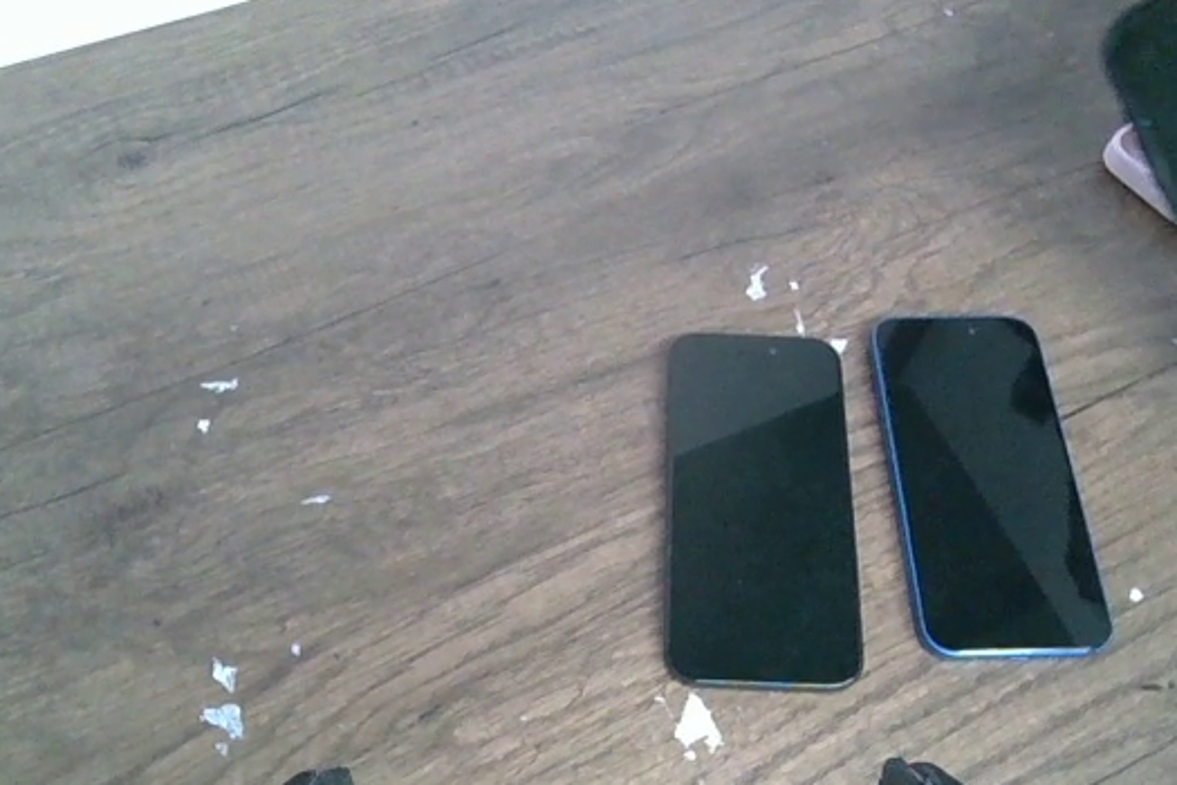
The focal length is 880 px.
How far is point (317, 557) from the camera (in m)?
0.33
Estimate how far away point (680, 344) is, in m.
0.37
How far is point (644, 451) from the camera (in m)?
0.35
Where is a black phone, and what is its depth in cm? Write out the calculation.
Position in the image: (765, 613)
Opposite edges: (669, 511), (850, 511)
Apparent size = 850 - 669 = 181 px
Actual size ~ 7.0 cm
Depth = focal length * actual size / apparent size = 880 * 7.0 / 181 = 34.0 cm
